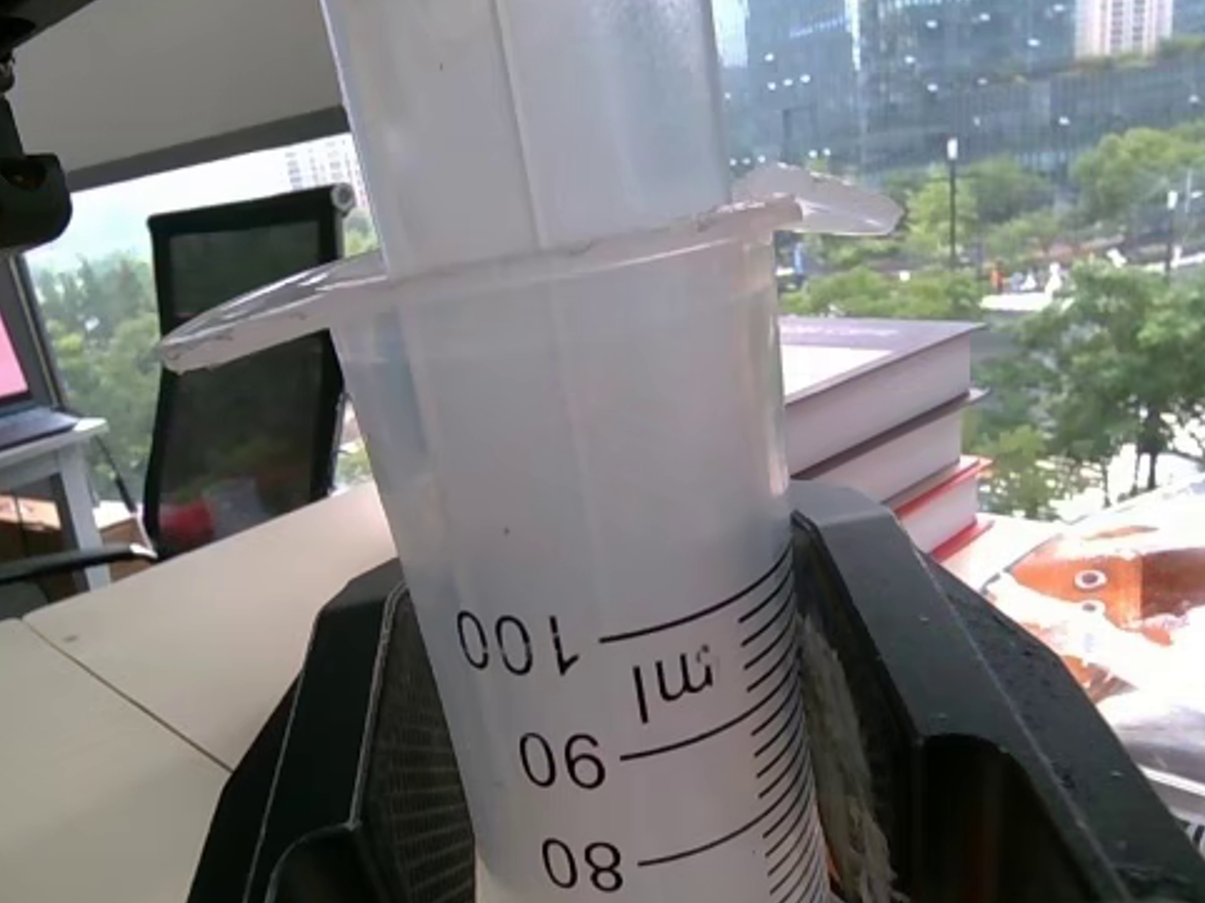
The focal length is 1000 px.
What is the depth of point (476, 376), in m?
0.069
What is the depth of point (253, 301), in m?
0.078
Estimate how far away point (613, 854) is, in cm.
8.1
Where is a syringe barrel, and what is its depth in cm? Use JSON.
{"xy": [571, 423], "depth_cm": 6.9}
